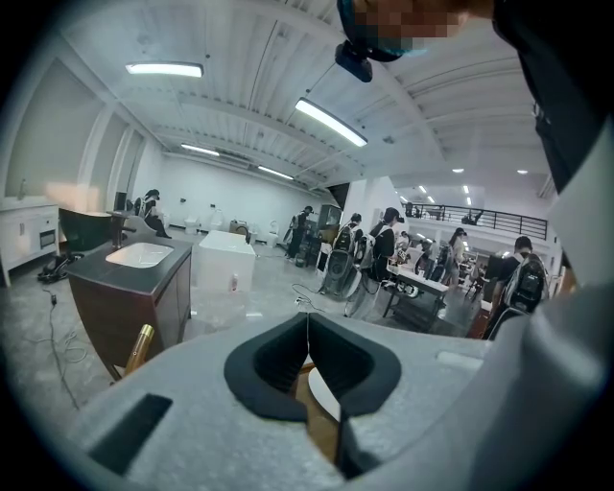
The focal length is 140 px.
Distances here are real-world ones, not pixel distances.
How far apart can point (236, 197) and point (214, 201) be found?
732 mm

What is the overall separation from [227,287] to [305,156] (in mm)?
3571

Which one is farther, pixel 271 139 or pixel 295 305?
pixel 271 139

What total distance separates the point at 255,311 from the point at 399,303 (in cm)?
227.9

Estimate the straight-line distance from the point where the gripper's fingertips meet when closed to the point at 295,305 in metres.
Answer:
1.98

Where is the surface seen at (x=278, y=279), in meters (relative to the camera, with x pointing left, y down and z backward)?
(0.533, 0.706, -2.628)

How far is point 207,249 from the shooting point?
1.58 metres

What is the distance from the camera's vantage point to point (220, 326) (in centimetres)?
114.8

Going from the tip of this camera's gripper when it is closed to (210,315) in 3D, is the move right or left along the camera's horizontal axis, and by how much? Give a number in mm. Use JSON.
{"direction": "left", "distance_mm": 1001}

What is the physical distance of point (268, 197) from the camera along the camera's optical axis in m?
4.69

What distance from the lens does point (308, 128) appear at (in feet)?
7.75

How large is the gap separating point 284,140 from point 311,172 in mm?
1594

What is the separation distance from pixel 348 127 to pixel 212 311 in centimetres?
286.5

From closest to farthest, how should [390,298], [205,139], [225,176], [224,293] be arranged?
[224,293]
[390,298]
[205,139]
[225,176]

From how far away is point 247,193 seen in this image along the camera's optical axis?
173.79 inches

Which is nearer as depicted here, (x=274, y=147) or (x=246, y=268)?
(x=246, y=268)

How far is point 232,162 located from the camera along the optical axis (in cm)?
390.8

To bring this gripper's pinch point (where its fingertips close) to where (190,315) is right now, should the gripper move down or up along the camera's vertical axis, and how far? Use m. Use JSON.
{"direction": "down", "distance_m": 0.653}

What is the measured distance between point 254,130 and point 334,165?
2182 mm

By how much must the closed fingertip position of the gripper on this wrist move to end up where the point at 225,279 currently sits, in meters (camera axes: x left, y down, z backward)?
(1.085, 0.448, -1.632)

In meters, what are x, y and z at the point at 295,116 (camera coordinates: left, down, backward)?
(0.212, -2.190, -2.050)

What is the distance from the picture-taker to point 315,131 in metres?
2.41

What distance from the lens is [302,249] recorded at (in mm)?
4291

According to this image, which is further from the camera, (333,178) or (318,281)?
(333,178)

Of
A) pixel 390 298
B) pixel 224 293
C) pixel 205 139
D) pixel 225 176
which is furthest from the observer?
pixel 225 176

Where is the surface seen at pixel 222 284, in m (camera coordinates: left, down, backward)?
(1.133, 0.567, -1.726)

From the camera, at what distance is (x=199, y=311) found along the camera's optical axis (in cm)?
122.6
